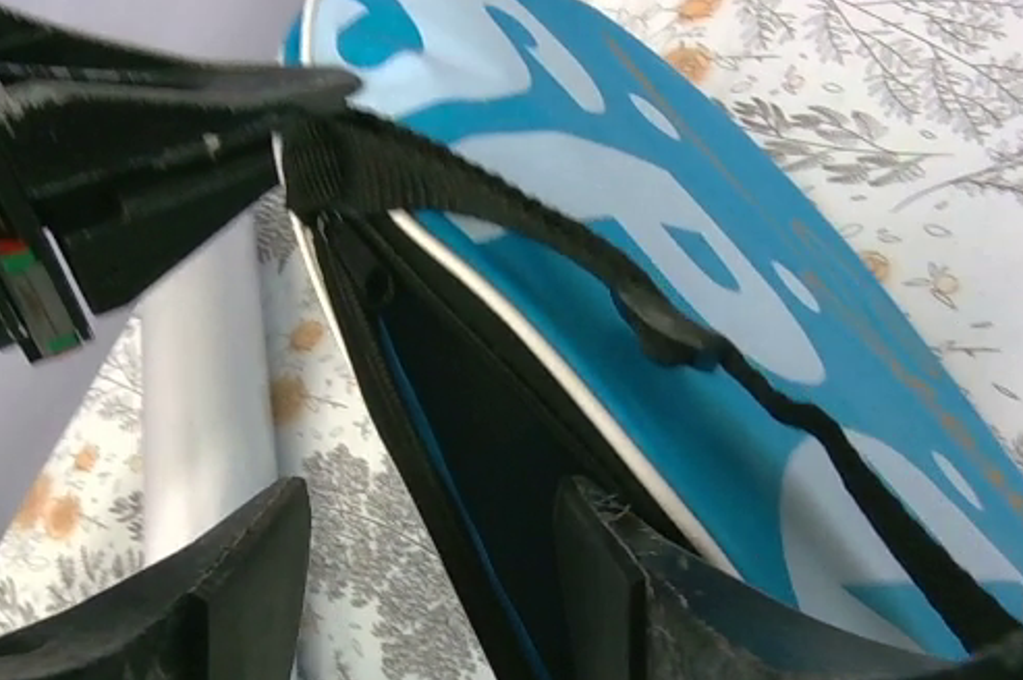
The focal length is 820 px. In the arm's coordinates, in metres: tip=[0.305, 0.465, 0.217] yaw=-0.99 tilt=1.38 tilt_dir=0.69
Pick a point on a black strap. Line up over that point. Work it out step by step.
Black strap: at (360, 164)
Going straight down, the gripper lands at: (426, 502)
Error right in the image ≈ -0.001 m
Error up in the image ≈ 0.065 m
Image right, in the arm's axes = (cos(yaw), sin(yaw)) = (cos(-0.99), sin(-0.99)) = (0.549, -0.836)
Image up, in the arm's axes = (-sin(yaw), cos(yaw)) = (0.836, 0.549)
Move = error right × image right + error up × image up = -0.001 × (0.549, -0.836) + 0.065 × (0.836, 0.549) = (0.054, 0.037) m
Target = tip + move = (0.305, 0.465) + (0.054, 0.037) = (0.359, 0.502) m
Distance to move = √(0.054² + 0.037²) = 0.065 m
Lined up before the move (within 0.02 m)? 0.065 ≥ 0.02, so no
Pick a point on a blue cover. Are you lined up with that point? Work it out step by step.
Blue cover: at (472, 50)
Going straight down, the gripper lands at: (426, 502)
Error right in the image ≈ 0.009 m
Error up in the image ≈ 0.123 m
Image right, in the arm's axes = (cos(yaw), sin(yaw)) = (cos(-0.99), sin(-0.99)) = (0.549, -0.836)
Image up, in the arm's axes = (-sin(yaw), cos(yaw)) = (0.836, 0.549)
Move = error right × image right + error up × image up = 0.009 × (0.549, -0.836) + 0.123 × (0.836, 0.549) = (0.108, 0.060) m
Target = tip + move = (0.305, 0.465) + (0.108, 0.060) = (0.413, 0.525) m
Distance to move = √(0.108² + 0.060²) = 0.124 m
Lined up (within 0.02 m)? 0.124 ≥ 0.02, so no
